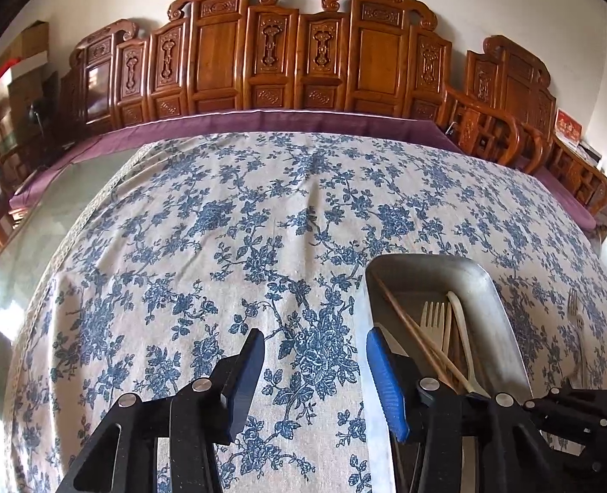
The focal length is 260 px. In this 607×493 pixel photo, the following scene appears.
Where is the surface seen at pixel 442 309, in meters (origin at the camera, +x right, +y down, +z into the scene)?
(0.127, 0.056, 0.212)

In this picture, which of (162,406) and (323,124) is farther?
(323,124)

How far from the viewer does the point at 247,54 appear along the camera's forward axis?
2.935ft

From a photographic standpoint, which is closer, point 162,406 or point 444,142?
point 162,406

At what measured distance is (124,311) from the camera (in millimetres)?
212

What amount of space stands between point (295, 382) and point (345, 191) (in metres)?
0.264

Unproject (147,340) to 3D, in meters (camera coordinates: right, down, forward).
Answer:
(-0.141, 0.081, 0.194)

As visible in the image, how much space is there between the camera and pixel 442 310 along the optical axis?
0.211 metres

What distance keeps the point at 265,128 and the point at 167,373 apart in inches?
32.38

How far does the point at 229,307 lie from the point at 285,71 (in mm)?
1079

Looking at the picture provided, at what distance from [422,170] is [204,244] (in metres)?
0.386

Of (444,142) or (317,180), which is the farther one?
(444,142)

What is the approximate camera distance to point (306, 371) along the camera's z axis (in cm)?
18.7

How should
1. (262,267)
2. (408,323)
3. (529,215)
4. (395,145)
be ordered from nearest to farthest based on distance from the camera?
(408,323), (262,267), (529,215), (395,145)

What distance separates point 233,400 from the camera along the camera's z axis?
0.069m

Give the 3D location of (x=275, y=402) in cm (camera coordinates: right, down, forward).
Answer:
(-2.2, 11.3, 16.7)

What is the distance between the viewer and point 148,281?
0.238 meters

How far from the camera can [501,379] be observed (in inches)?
5.87

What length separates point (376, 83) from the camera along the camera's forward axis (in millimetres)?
960

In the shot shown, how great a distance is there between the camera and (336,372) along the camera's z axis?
18.6 centimetres

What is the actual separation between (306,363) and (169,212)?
0.859ft

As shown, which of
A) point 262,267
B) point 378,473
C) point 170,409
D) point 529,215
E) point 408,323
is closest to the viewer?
point 170,409

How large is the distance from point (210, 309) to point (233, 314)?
0.023 meters
